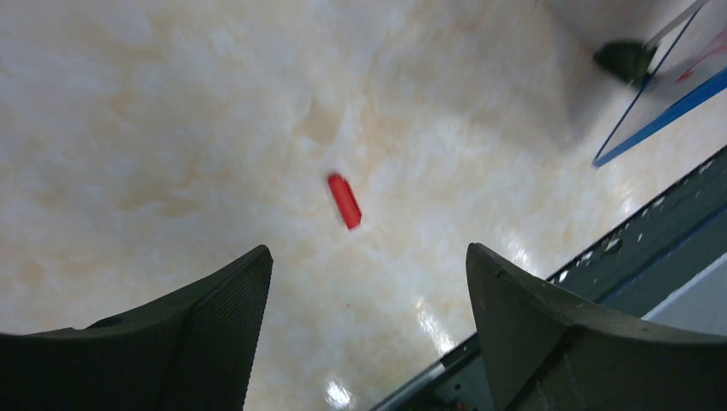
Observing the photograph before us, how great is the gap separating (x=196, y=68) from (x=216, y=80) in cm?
1.3

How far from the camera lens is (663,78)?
10.12 inches

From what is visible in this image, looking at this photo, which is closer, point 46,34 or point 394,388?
point 46,34

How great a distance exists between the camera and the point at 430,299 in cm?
32.9

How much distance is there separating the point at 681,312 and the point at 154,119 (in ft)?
1.836

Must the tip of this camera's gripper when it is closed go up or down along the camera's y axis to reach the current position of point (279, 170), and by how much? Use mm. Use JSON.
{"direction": "up", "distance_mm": 44}

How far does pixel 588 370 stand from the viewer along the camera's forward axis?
0.207 ft

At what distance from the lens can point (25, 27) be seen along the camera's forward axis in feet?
0.673

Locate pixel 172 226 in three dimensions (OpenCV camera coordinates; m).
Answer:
(-0.136, 0.014, 0.254)

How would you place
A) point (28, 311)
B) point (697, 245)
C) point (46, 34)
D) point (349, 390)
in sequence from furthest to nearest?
point (697, 245) > point (349, 390) > point (28, 311) > point (46, 34)

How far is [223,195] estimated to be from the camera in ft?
0.846

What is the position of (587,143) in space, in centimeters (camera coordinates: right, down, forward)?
(19.6, -5.6, 33.0)

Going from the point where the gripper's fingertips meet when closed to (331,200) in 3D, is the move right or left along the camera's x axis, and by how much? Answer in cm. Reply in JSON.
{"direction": "left", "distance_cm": 2.9}

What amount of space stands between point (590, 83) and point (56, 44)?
383 mm

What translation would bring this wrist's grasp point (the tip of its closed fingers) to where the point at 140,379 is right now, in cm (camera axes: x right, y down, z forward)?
(-3.9, 1.0, -8.7)

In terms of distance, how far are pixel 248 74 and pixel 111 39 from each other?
0.079 m

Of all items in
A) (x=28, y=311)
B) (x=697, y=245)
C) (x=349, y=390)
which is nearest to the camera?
(x=28, y=311)

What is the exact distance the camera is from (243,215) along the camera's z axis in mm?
265

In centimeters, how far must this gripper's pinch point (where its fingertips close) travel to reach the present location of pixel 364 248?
15.0

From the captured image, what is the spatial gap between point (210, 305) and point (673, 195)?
0.453 m

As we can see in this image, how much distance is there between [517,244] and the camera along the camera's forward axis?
339 mm

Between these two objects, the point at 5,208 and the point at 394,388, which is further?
the point at 394,388

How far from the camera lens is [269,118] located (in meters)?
0.253

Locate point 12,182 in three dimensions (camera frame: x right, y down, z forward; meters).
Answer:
(-0.217, -0.014, 0.223)

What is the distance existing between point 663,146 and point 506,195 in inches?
6.96

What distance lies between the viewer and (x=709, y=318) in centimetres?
43.8
